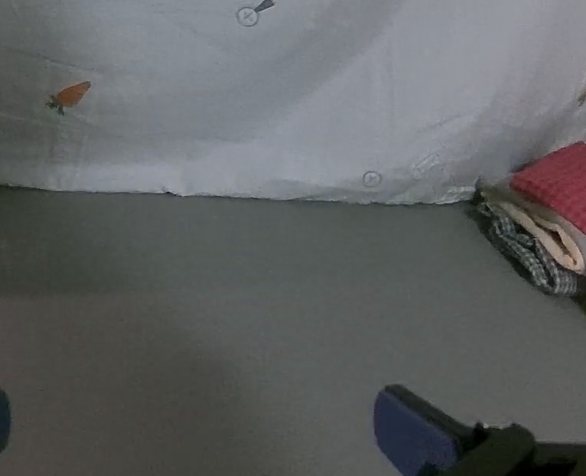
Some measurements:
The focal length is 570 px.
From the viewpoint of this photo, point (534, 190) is 30 inches away.
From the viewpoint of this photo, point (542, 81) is 31 inches away.
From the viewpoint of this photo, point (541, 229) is 28 inches away.
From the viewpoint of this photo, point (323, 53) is 29 inches away.
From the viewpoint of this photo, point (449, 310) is 25 inches away.
